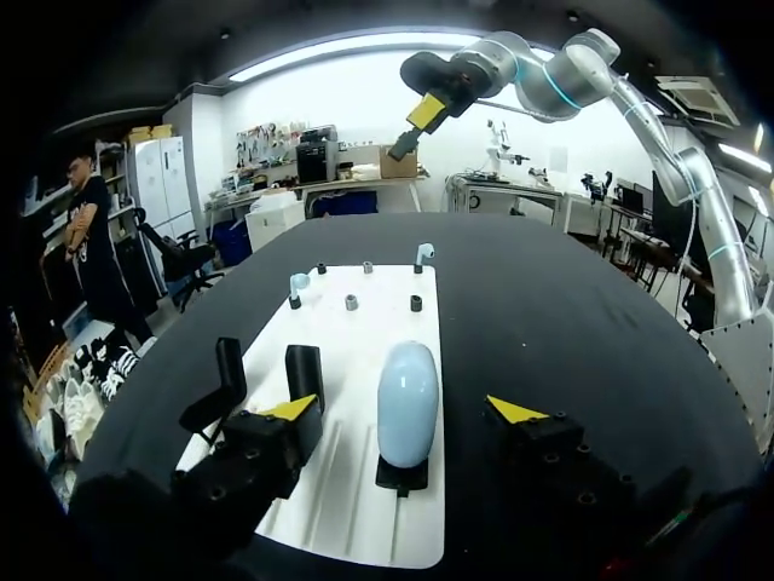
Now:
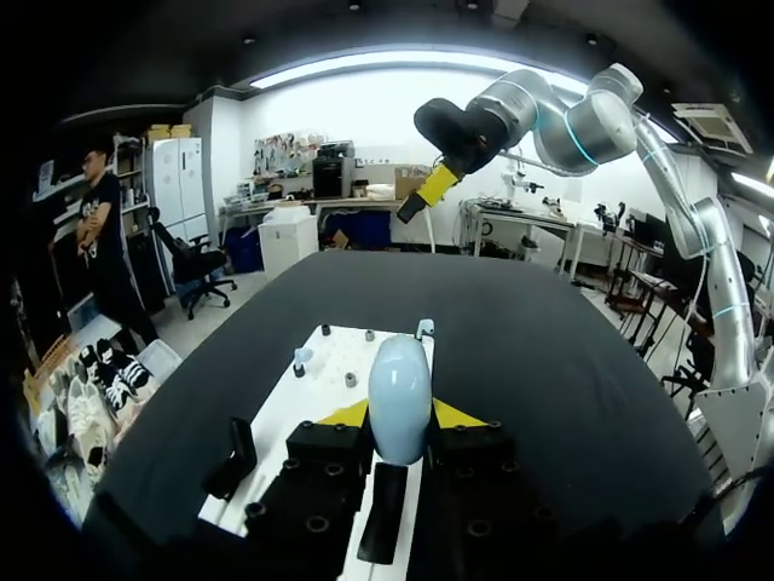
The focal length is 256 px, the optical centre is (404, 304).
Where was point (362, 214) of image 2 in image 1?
[348, 196]
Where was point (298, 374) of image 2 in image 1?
[294, 306]
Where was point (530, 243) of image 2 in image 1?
[518, 214]
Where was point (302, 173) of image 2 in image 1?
[286, 161]
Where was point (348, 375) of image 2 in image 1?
[349, 297]
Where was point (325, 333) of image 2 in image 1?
[321, 272]
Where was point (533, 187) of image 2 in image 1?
[519, 159]
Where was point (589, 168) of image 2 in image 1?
[571, 113]
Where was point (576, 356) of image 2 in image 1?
[579, 283]
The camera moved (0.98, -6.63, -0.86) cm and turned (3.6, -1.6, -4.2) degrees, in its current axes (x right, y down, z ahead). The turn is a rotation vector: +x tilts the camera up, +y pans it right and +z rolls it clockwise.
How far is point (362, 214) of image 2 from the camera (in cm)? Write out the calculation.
In image 1: (348, 196)
Lens distortion: too large to triangulate
Depth ≈ 259.0 cm
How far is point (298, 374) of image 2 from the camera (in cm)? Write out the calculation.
In image 1: (294, 306)
Lens distortion: too large to triangulate
Depth ≈ 24.8 cm
